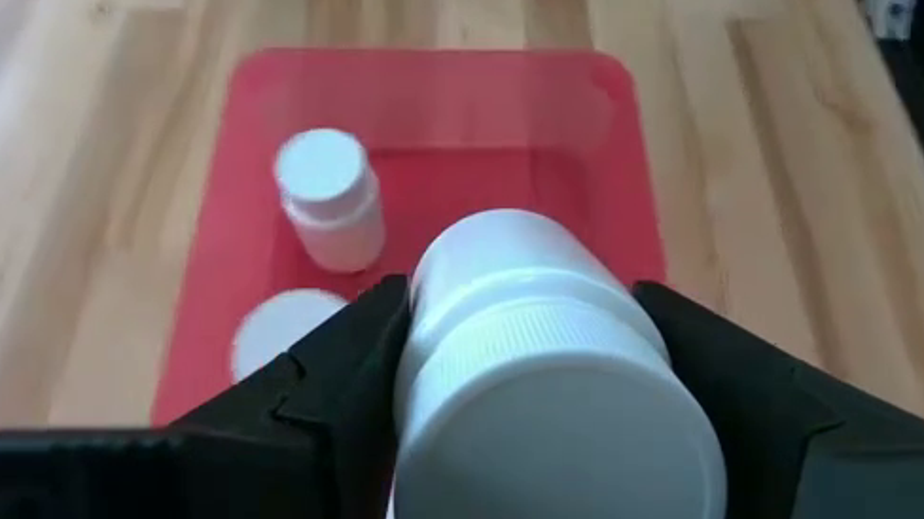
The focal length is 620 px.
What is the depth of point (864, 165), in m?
0.343
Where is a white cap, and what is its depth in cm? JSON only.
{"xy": [296, 311], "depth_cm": 22.7}
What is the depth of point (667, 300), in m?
0.097
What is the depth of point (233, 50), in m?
0.374
